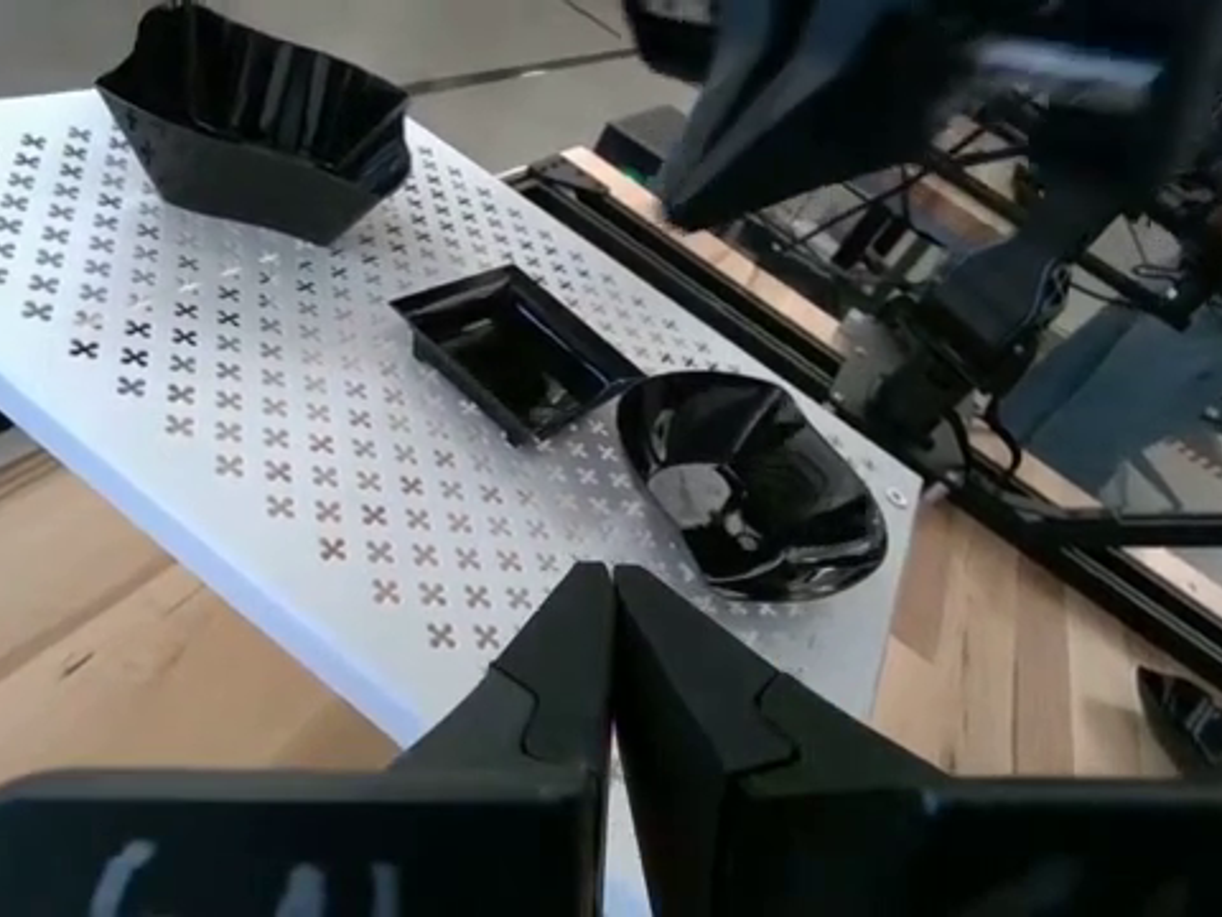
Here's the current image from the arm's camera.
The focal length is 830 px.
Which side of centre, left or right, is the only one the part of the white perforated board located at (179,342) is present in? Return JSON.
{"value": "left"}

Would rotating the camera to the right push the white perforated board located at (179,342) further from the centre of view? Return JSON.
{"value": "yes"}

